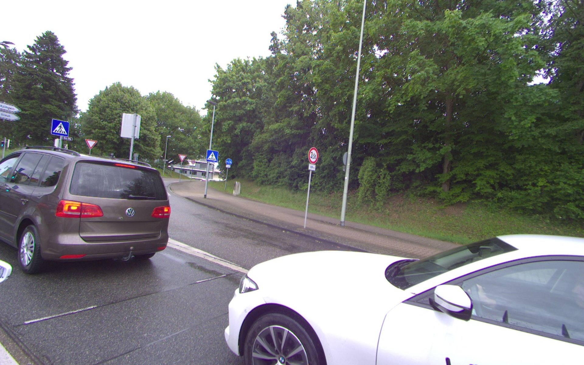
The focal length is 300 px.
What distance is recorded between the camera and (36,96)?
46.0 metres

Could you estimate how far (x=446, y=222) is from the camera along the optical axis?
1465cm

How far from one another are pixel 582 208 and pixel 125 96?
5941 centimetres

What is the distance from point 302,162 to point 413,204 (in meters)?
10.2

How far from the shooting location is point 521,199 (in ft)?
44.4

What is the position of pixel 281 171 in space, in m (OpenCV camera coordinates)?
(-1.02, -1.57, 25.00)

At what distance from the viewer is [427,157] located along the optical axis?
1488 centimetres

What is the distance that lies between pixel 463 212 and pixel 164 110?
76025mm

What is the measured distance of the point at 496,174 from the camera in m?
14.4

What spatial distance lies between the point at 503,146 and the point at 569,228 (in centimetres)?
512

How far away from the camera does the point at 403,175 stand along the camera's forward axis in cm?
1941

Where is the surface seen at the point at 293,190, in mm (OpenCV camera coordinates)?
(-5, 10, 23163)

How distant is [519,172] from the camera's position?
46.9 ft

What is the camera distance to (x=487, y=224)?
45.6 feet

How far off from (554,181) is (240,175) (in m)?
31.6

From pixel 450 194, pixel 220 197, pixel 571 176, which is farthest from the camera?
pixel 220 197

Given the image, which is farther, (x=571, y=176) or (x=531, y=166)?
(x=531, y=166)

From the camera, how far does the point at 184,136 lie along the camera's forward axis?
2832 inches

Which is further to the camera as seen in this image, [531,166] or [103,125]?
[103,125]

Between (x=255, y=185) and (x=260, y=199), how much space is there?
5.22 m

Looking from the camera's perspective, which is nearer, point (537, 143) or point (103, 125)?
point (537, 143)

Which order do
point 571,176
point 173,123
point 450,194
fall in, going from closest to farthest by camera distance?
point 571,176
point 450,194
point 173,123

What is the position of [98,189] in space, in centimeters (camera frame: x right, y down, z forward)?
(-302, -3, 465)
